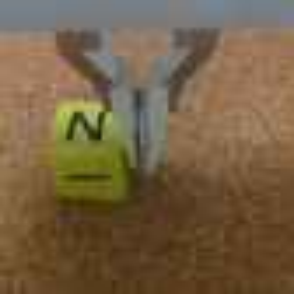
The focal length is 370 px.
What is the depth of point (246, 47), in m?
0.270
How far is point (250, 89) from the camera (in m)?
0.239
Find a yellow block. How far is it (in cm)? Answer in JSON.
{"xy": [85, 159], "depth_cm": 16.3}
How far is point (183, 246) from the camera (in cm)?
16.8
